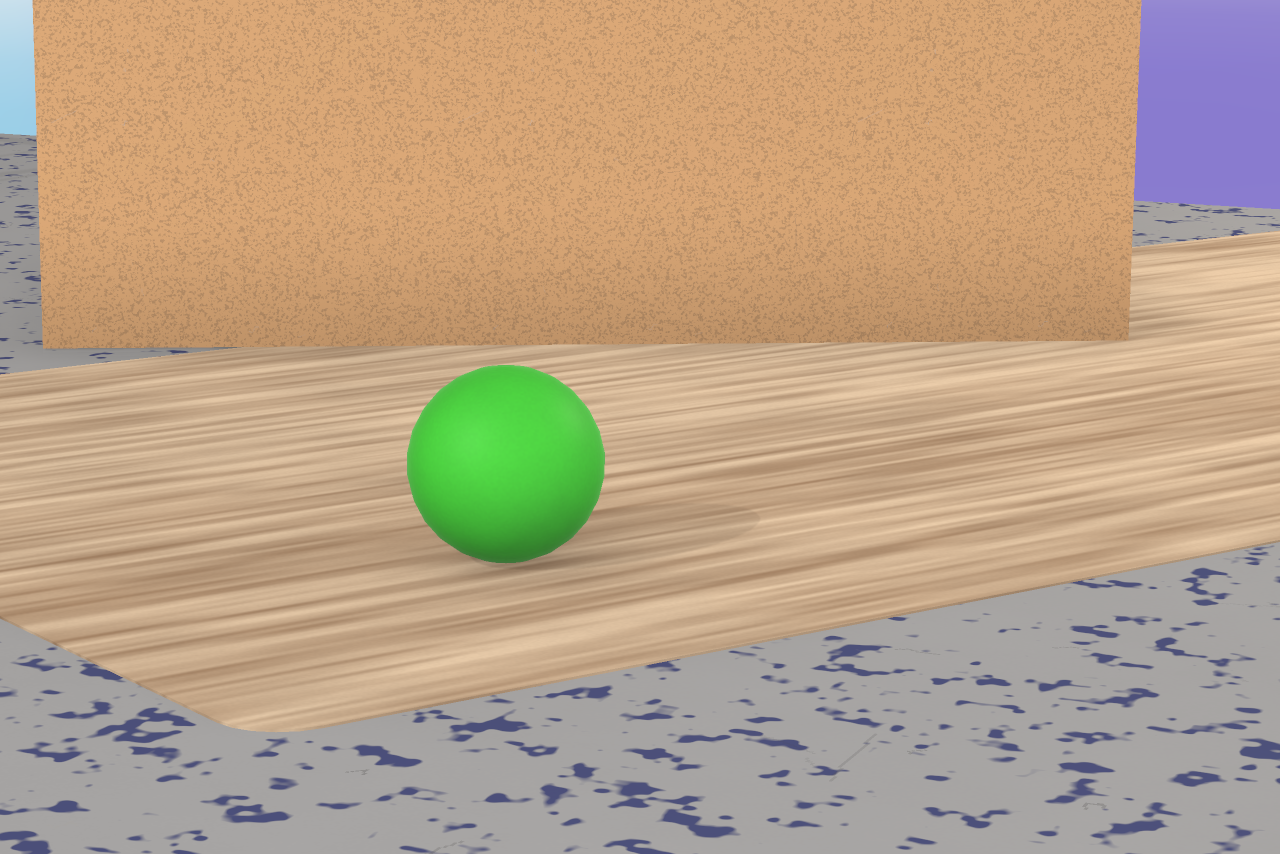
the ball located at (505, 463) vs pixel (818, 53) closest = The ball located at (505, 463)
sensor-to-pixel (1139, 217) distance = 45.5 inches
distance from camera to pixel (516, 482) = 24.5 inches
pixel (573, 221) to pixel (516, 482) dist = 10.6 inches
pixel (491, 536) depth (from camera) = 24.7 inches
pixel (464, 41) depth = 34.2 inches
